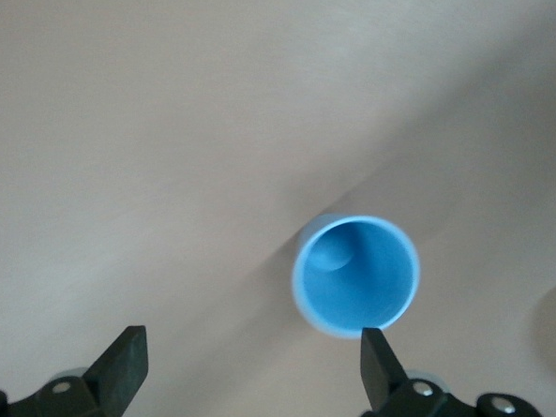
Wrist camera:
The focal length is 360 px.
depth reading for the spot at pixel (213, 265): 0.342 meters
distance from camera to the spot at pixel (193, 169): 0.330 meters
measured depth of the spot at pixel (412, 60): 0.327 meters
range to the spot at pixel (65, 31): 0.311 meters
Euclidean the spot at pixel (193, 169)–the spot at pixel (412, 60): 0.220 meters
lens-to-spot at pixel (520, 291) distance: 0.358 meters
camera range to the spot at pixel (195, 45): 0.317 meters
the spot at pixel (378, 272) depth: 0.312 meters
